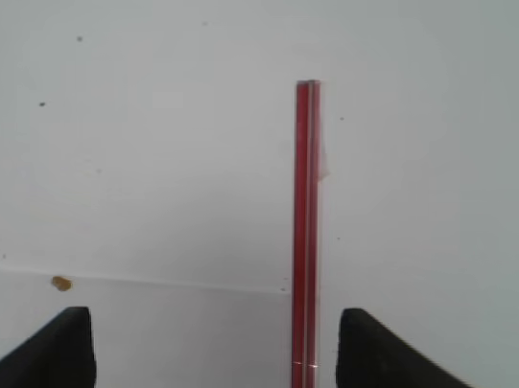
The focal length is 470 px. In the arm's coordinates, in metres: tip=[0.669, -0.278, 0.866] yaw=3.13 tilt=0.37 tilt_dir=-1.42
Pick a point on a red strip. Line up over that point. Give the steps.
Red strip: pixel (308, 90)
Going straight down, the gripper lands at: (226, 283)
Gap right in the picture ≈ 0.036 m
Gap up in the picture ≈ 0.087 m
Picture right, in the arm's axes = (cos(yaw), sin(yaw)) = (cos(3.13), sin(3.13)) = (-1.000, 0.012)
Picture up, in the arm's axes = (-sin(yaw), cos(yaw)) = (-0.012, -1.000)
Move = gap right × picture right + gap up × picture up = 0.036 × (-1.000, 0.012) + 0.087 × (-0.012, -1.000) = (-0.037, -0.087) m
New position = tip + move = (0.669, -0.278) + (-0.037, -0.087) = (0.632, -0.365) m
Distance to move = √((-0.037)² + (-0.087)²) = 0.095 m
Lined up before moving (within 0.02 m)? 0.095 ≥ 0.02, so no
